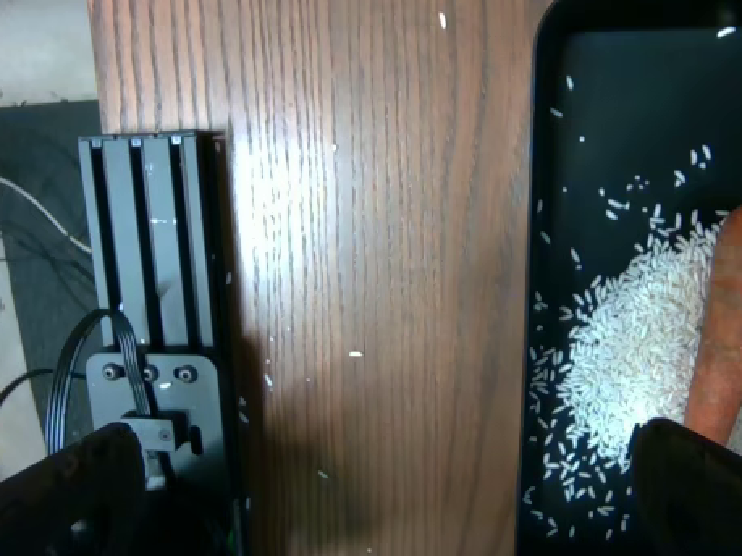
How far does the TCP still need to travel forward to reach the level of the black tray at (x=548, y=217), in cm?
15.7 cm forward.
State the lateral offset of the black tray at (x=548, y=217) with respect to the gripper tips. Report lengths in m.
Something like 0.077 m to the right.
